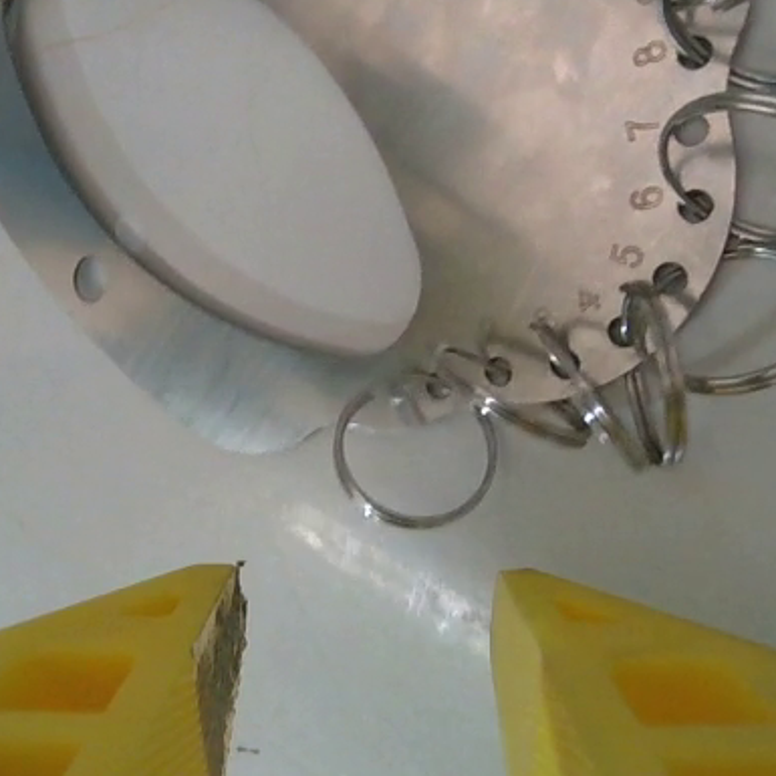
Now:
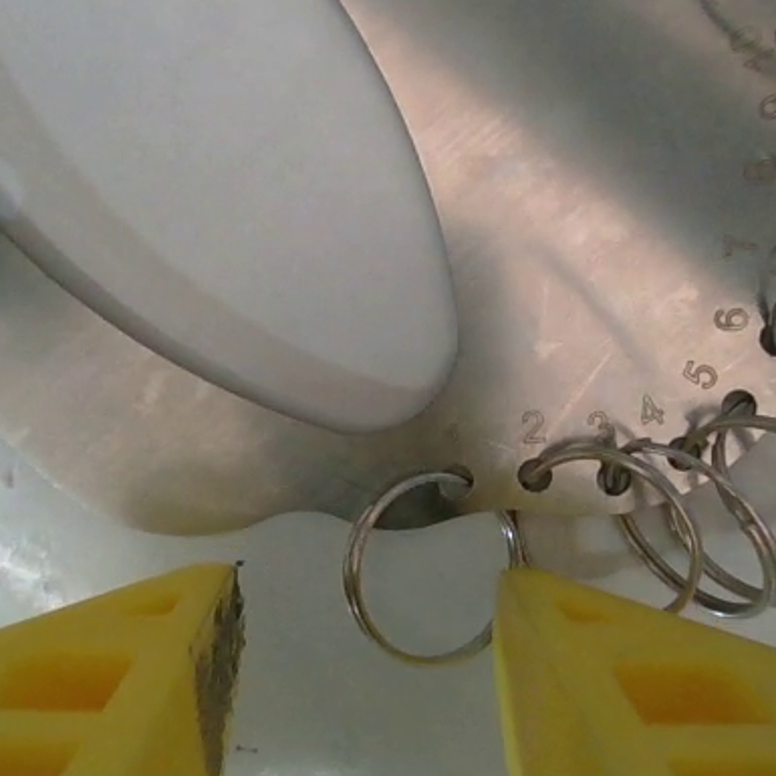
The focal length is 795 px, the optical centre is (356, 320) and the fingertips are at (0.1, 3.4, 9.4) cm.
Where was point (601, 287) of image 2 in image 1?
[523, 200]
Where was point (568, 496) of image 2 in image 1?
[529, 385]
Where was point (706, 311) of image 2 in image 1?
[621, 196]
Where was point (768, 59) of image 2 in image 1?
out of view
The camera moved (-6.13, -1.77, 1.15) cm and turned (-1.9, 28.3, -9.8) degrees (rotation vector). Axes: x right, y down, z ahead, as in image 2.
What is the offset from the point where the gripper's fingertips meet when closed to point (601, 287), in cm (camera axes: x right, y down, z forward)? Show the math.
Match in image 1: (523, 200)
Lens distortion: small
Corrected for the turn = (523, 200) rotated by (1.9, -28.3, 9.8) degrees = (145, 167)
Disparity in x = 145 − 601 = -456 px
Pixels from centre = 145 − 356 = -211 px
Depth = (focal length × move right − pixels from centre × move ahead) / disparity = (795 × (-6.13) − (-211) × 1.15) / (-456) = (-4873.35 − (-242.65)) / (-456) = -4630.7 / (-456) = 10.2 cm
Right of the camera = (x − centre x) × depth / focal length = (601 − 356) × 10.2 / 795 = 3.1 cm
Down from the camera = (y − centre y) × depth / focal length = (287 − 320) × 10.2 / 795 = -0.4 cm
From the fingertips = (right, down, depth) − fingertips = (3.1, -0.4, 10.2) − (0.1, 3.4, 9.4) = (3.0, -3.8, 0.8) cm
Between the fingers? no
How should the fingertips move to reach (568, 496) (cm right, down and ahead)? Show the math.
Match in image 1: (529, 385)
Lens distortion: small
Corrected for the turn = (529, 385) rotated by (1.9, -28.3, 9.8) degrees = (118, 353)
Disparity in x = 118 − 568 = -450 px
Pixels from centre = 118 − 356 = -238 px
Depth = (focal length × move right − pixels from centre × move ahead) / disparity = (795 × (-6.13) − (-238) × 1.15) / (-450) = (-4873.35 − (-273.7)) / (-450) = -4599.65 / (-450) = 10.2 cm
Right of the camera = (x − centre x) × depth / focal length = (568 − 356) × 10.2 / 795 = 2.7 cm
Down from the camera = (y − centre y) × depth / focal length = (496 − 320) × 10.2 / 795 = 2.3 cm
From the fingertips = (right, down, depth) − fingertips = (2.7, 2.3, 10.2) − (0.1, 3.4, 9.4) = (2.6, -1.1, 0.8) cm
Between the fingers? maybe
